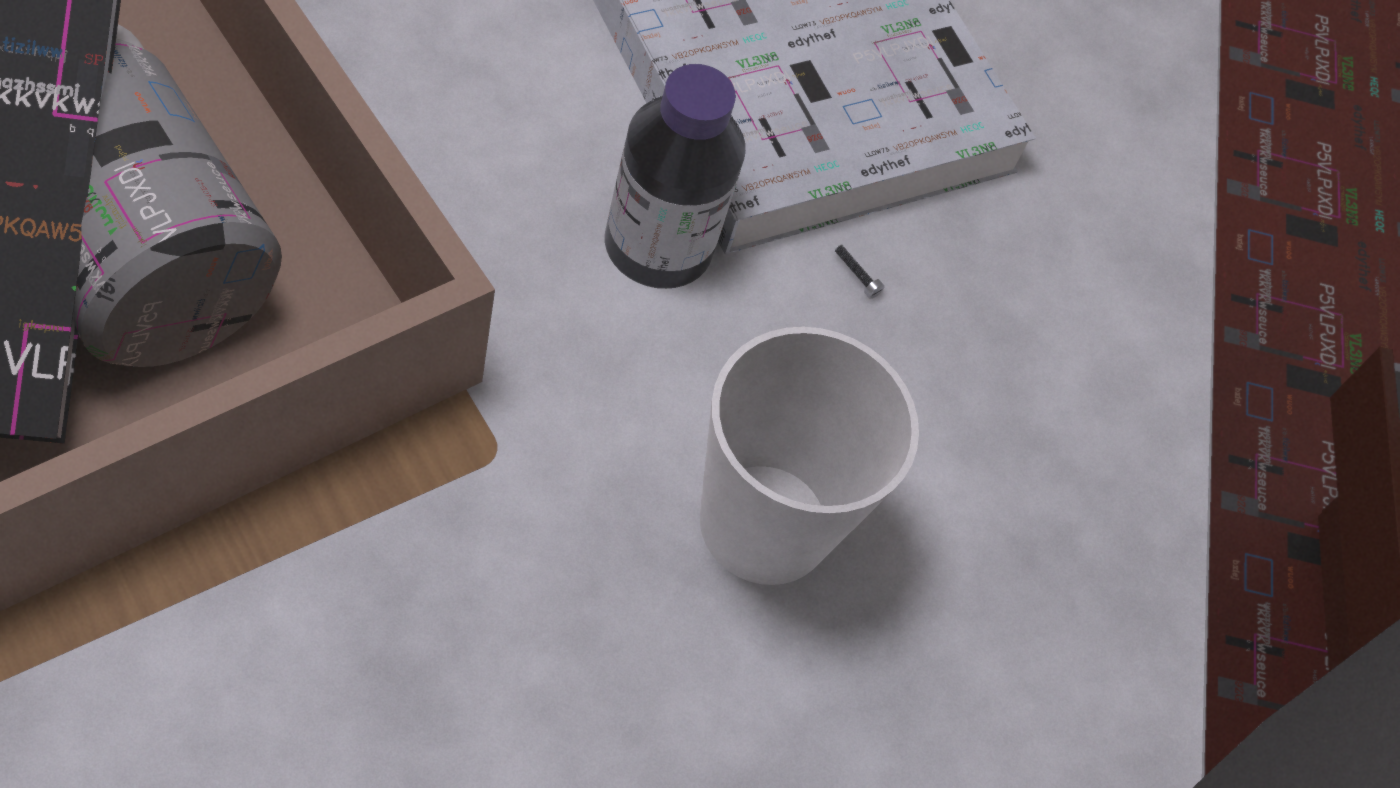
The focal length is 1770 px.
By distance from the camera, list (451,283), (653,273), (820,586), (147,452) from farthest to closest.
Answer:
(653,273) → (820,586) → (451,283) → (147,452)

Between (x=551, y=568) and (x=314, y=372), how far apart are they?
13.2 cm

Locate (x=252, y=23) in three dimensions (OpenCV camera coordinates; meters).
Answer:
(-0.202, -0.167, 0.796)

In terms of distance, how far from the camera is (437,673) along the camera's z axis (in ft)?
2.325

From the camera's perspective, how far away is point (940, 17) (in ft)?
2.945

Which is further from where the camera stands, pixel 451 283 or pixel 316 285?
pixel 316 285

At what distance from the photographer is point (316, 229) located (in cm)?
79.9

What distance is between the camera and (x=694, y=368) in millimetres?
801

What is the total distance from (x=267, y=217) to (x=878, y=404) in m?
0.292

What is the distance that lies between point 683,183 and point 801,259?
109mm

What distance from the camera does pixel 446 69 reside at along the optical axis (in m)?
0.861

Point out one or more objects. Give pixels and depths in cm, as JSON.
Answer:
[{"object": "bottle", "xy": [676, 180], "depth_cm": 75.2}, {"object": "cup", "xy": [801, 448], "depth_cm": 76.3}]

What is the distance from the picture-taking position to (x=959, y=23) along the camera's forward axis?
2.946ft

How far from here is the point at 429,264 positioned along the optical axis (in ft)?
2.404

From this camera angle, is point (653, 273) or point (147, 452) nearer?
point (147, 452)

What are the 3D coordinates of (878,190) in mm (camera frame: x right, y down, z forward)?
(86, -98, 850)

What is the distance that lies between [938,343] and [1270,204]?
49.37 inches

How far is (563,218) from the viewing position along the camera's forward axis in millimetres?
830
